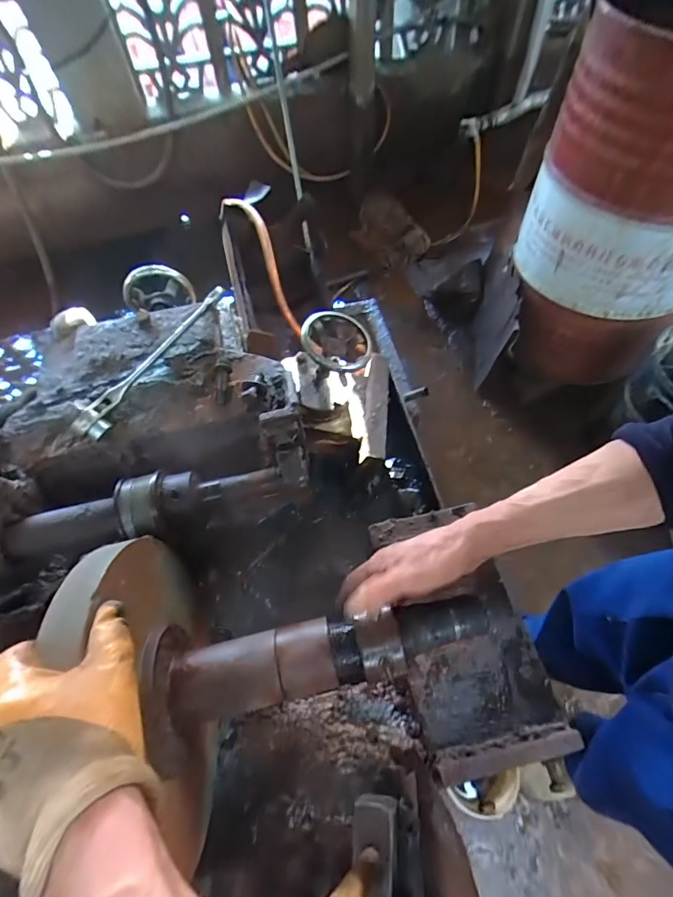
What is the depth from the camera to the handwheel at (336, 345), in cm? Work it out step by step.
Edges: (300, 341), (372, 342)
True size across the line of sight ≈ 11.6 cm
Size in pixels = √((372 − 300)² + (342 − 341)²) = 72 px
Focal length ≈ 420 px
Distance = focal length × true size ÷ size in pixels = 420 × 11.6 ÷ 72 = 67.7 cm
